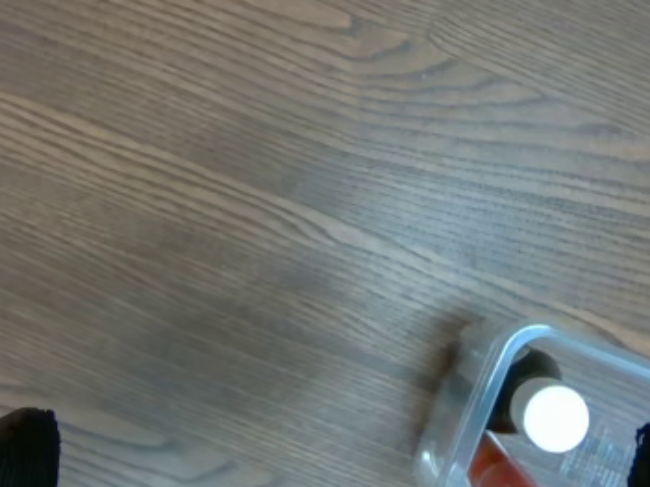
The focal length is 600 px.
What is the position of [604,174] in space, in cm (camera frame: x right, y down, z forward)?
(17.9, -4.4, 37.8)

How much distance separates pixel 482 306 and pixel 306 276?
11.2 cm

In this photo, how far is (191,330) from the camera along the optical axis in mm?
369

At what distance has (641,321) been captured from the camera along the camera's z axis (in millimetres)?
380

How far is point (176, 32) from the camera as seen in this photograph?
369 millimetres

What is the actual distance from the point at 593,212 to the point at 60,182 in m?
0.33

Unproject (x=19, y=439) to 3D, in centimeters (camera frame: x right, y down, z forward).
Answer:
(-4.3, 2.8, 8.6)

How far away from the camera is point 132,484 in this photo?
1.209 ft

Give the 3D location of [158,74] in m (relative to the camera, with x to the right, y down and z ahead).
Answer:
(-0.102, -0.103, 0.368)

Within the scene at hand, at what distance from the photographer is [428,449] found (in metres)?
0.38

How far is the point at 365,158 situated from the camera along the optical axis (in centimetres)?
37.3

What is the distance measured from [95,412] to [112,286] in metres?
0.08

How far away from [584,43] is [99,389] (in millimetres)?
372

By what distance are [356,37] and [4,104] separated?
218 mm

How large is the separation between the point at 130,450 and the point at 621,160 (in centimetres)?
35.6

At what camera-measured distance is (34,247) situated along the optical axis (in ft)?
1.20

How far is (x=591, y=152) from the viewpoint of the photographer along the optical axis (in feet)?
1.24

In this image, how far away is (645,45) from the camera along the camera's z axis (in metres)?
0.38
